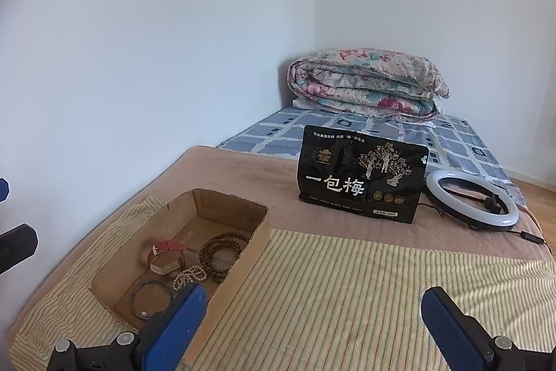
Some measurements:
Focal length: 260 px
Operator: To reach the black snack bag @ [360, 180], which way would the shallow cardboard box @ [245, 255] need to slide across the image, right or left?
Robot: right
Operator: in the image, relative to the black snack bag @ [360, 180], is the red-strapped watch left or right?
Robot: left
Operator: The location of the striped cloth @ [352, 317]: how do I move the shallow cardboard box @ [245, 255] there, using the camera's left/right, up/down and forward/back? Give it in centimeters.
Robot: 13.9 right / 7.8 down / 2.0 back
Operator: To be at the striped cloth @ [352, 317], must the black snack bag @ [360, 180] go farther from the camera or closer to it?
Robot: closer
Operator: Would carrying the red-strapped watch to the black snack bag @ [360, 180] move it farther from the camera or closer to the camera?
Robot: farther
